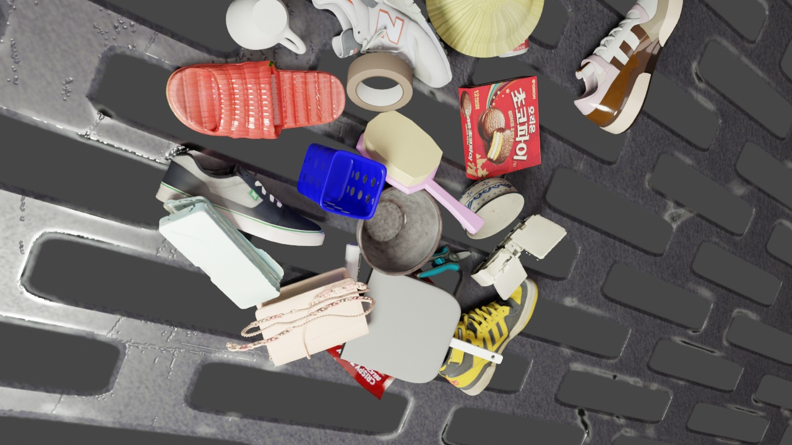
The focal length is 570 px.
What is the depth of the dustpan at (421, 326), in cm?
93.1
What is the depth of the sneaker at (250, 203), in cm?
78.4
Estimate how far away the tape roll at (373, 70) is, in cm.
81.0
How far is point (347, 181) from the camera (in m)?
0.773
